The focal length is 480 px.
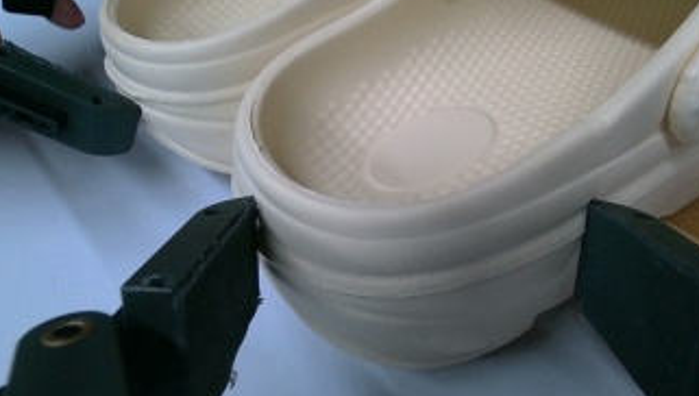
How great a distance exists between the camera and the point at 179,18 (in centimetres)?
16.8

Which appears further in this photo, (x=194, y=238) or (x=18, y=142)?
(x=18, y=142)

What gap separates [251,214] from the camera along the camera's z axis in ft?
0.301

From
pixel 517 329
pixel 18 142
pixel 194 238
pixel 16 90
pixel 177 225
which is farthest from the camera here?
pixel 18 142

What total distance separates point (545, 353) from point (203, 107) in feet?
0.403

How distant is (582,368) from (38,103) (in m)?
0.175

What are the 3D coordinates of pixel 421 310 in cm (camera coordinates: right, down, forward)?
(1.4, 2.1, 8.9)

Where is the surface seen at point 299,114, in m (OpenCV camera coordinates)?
(-0.013, -0.023, 0.128)

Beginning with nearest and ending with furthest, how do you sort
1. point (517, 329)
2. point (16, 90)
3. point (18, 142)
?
point (517, 329) < point (16, 90) < point (18, 142)

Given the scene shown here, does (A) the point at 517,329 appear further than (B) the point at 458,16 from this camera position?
No

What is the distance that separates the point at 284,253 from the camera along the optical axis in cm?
9.3

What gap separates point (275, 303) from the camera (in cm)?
14.7

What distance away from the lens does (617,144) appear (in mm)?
86

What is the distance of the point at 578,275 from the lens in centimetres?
9.3

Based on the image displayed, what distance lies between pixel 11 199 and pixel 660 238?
9.01 inches

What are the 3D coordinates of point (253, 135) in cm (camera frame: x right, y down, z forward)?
(-2.0, -1.3, 10.1)

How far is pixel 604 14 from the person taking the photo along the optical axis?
165 mm

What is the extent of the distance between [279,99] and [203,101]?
3.4 cm

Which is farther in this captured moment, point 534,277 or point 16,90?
point 16,90

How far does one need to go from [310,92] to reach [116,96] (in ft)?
0.209

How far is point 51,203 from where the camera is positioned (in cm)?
19.6

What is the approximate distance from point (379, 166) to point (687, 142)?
73 millimetres

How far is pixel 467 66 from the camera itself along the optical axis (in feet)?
0.526
